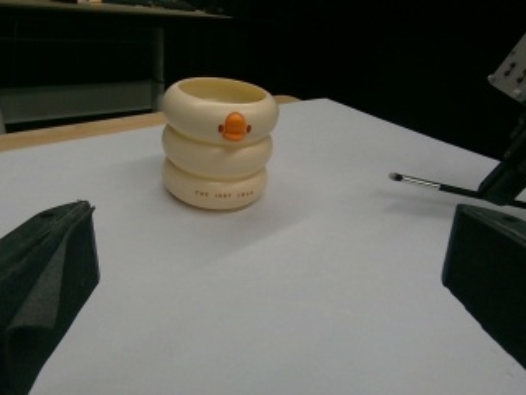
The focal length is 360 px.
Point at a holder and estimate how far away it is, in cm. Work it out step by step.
Position in the image: (217, 144)
Edges: (163, 144), (272, 144)
Size in pixels = 272 − 163 = 109 px
Real size ≈ 9.6 cm
Depth = focal length × real size ÷ size in pixels = 360 × 9.6 ÷ 109 = 31.7 cm
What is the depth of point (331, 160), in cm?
46.2
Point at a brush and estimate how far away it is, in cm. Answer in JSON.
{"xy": [426, 183], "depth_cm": 37.7}
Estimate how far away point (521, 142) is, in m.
0.338
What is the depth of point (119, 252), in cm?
26.6
